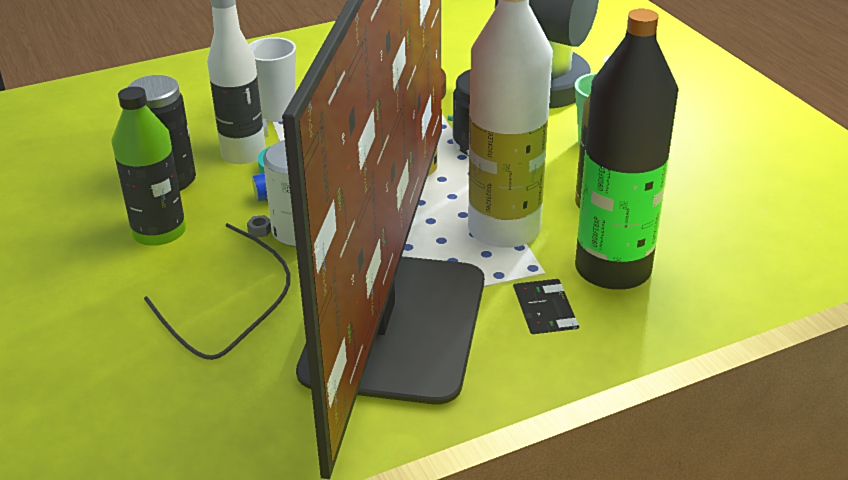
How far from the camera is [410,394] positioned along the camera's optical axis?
3.433 feet

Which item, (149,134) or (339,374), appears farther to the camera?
(149,134)

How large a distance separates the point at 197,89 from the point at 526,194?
23.66 inches

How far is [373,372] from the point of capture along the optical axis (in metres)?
1.072

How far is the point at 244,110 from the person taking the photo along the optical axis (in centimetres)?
136.2

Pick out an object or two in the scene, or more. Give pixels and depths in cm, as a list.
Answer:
- nut [259, 226]: 127.2 cm

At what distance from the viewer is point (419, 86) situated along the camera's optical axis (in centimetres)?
112.0

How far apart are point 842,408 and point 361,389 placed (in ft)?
1.462

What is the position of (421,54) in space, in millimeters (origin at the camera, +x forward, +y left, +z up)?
(1112, 3, 194)

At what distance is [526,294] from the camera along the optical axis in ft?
3.886

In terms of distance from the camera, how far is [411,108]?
1.085 metres

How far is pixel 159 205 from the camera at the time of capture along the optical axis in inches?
48.67

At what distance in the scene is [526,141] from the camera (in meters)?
1.167

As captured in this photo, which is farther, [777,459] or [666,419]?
[777,459]

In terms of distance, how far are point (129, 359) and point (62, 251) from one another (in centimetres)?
22.2

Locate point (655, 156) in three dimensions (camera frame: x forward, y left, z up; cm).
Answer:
(109.1, -23.7, 8.5)

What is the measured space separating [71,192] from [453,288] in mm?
528
